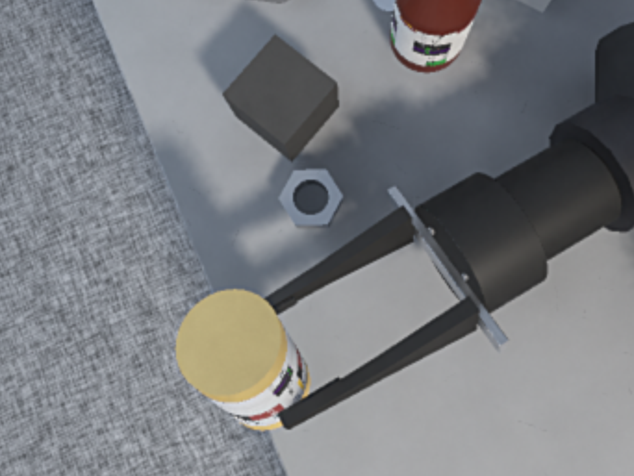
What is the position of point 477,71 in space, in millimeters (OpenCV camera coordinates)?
(119, -123, 480)

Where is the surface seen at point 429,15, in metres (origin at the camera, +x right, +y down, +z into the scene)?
(0.069, -0.136, 0.397)

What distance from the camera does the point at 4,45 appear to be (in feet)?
4.542

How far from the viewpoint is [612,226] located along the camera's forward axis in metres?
0.411

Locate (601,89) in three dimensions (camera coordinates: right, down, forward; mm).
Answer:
(181, -94, 412)

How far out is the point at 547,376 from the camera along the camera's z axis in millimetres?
457

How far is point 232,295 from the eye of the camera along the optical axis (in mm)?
339

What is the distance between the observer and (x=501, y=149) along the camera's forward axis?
47.4 centimetres

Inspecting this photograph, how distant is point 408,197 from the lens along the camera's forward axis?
1.556 feet

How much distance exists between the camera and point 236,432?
4.203ft

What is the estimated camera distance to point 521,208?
0.371 metres

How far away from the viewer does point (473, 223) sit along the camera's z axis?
0.362 m
